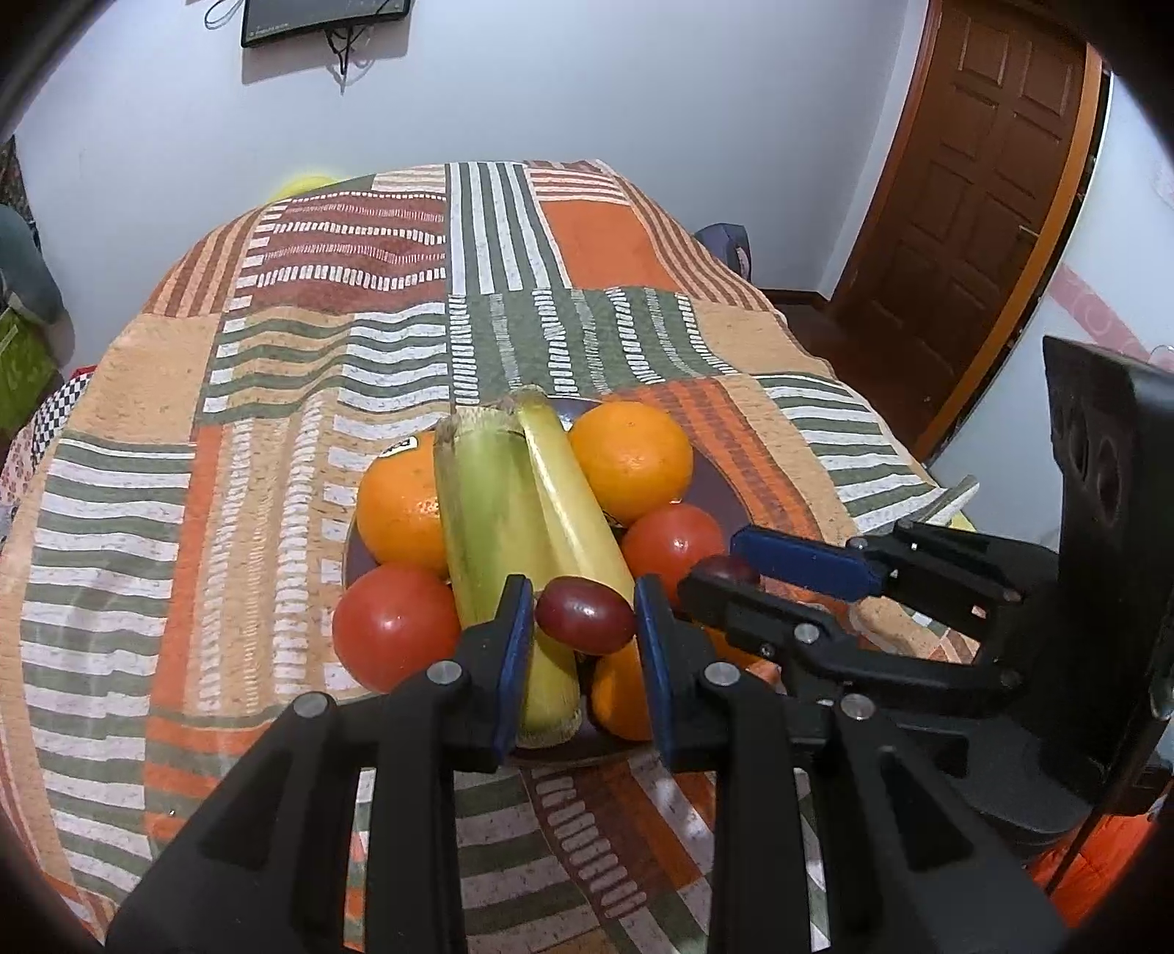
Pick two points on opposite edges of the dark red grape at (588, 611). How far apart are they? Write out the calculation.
Real span: about 2.0 cm
Opposite edges: (569, 647), (604, 584)
Span in pixels = sqrt((604 - 569)^2 + (647 - 584)^2) = 72 px
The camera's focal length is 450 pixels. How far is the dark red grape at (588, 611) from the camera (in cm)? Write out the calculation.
Distance = focal length * real span / span in pixels = 450 * 2.0 / 72 = 12.5 cm
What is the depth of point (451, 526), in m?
0.139
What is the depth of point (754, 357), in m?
0.384
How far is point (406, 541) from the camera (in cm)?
16.3
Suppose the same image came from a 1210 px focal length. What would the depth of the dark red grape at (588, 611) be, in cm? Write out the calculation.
Distance = focal length * real span / span in pixels = 1210 * 2.0 / 72 = 33.6 cm
